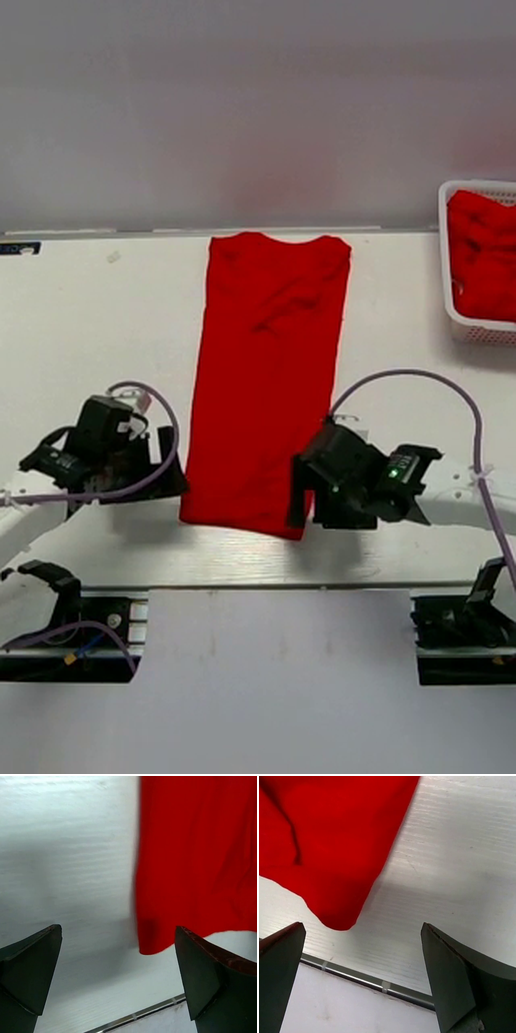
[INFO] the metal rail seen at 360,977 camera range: 22 centimetres
